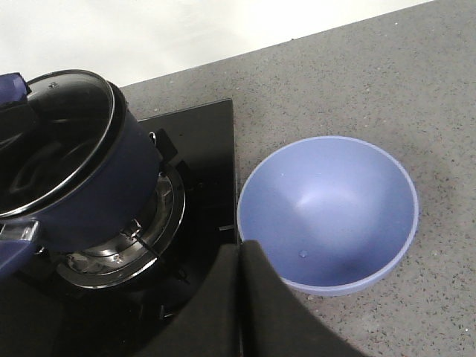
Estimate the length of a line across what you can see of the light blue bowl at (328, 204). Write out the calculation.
Actual size ≈ 15.0 cm
Edge pixels: (273, 153), (389, 271)
Apparent size = sqrt((389 - 273)^2 + (271 - 153)^2) = 165 px
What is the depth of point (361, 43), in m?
0.530
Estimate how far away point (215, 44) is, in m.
0.583
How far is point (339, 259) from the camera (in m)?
0.343
